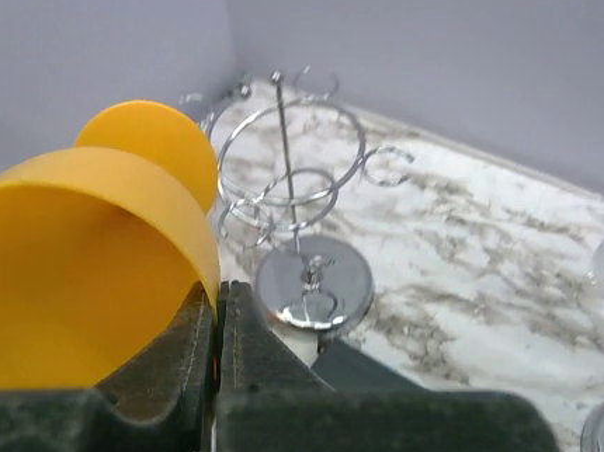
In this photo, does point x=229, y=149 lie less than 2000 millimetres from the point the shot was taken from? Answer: Yes
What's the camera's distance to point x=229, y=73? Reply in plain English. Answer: Estimated at 1014 millimetres.
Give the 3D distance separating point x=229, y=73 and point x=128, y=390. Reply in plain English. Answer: I get 992 millimetres.
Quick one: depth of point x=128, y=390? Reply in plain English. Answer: It's roughly 77 millimetres from the lens.
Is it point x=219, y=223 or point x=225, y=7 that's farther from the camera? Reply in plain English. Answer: I think point x=225, y=7.
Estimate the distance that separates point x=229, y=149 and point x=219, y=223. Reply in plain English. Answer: The distance is about 162 millimetres.
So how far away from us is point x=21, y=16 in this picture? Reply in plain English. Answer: Close to 641 millimetres.
